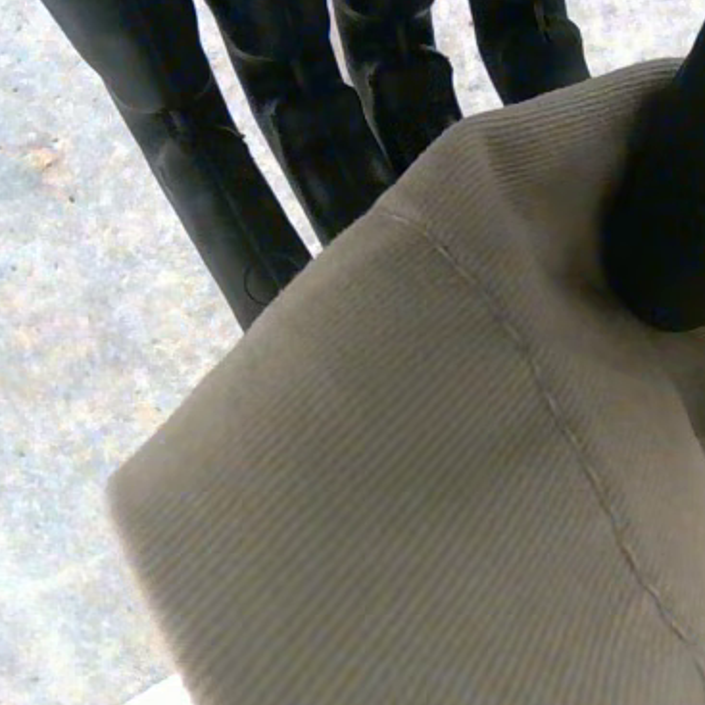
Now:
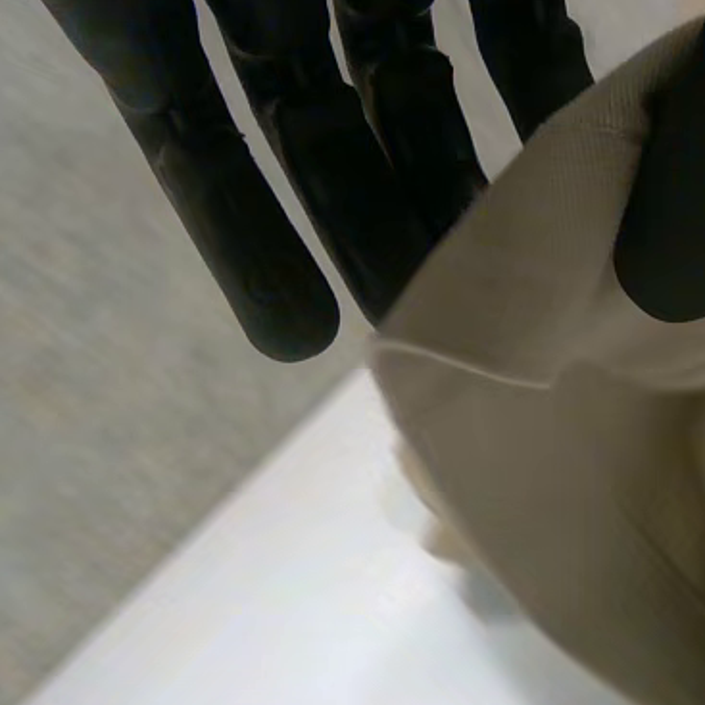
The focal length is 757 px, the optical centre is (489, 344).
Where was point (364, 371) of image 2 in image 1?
hidden
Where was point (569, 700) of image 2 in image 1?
out of view
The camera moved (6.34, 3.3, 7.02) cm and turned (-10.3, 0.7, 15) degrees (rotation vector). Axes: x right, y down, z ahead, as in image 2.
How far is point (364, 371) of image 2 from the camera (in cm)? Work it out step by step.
Same point in image 1: hidden, so can't triangulate
Depth ≈ 62.0 cm
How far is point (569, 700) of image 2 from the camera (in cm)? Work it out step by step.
Same point in image 1: out of view, so can't triangulate
Depth ≈ 24.2 cm
